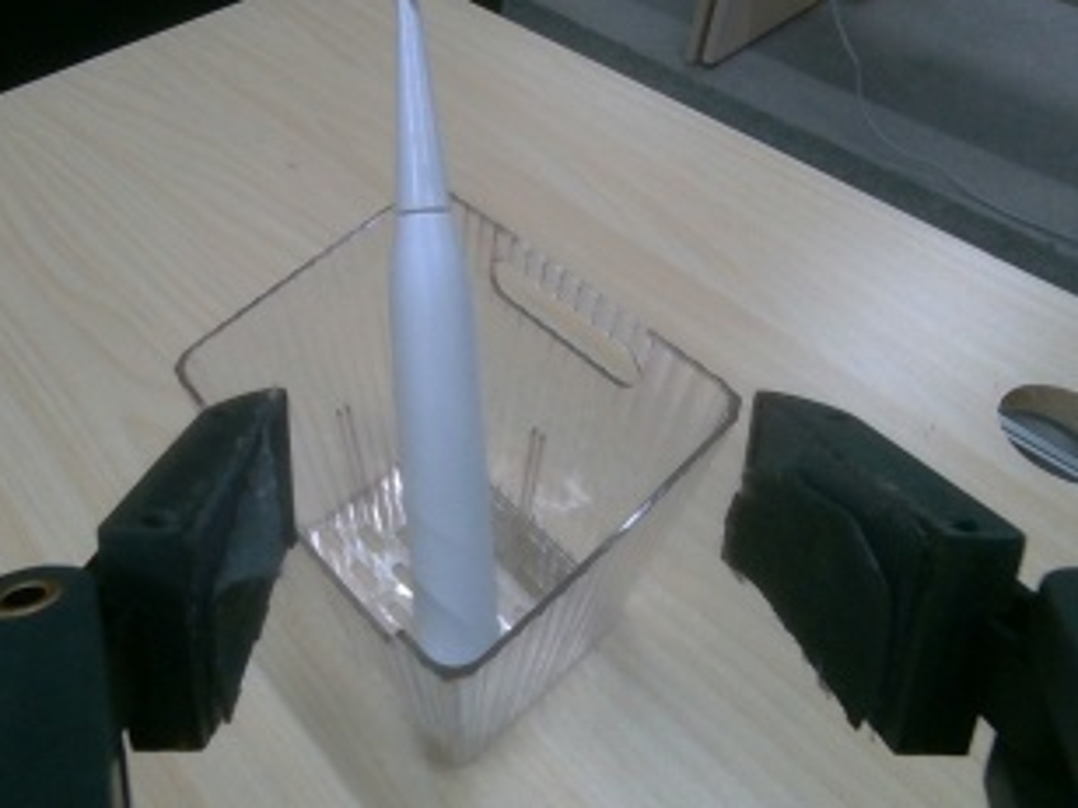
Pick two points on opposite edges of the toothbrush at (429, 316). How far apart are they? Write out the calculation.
True size ≈ 2.1 cm
Endpoints: (392, 319), (469, 313)
Size in the image = √((469 - 392)² + (319 - 313)²) = 77 px
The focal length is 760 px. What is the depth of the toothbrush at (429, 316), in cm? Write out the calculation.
Distance from the camera = focal length × true size / size in the image = 760 × 2.1 / 77 = 20.7 cm
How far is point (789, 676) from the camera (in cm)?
24.7
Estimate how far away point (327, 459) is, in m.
0.260
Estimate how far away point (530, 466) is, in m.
0.259
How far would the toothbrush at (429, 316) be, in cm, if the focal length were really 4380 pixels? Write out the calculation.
Distance from the camera = focal length × true size / size in the image = 4380 × 2.1 / 77 = 119.5 cm
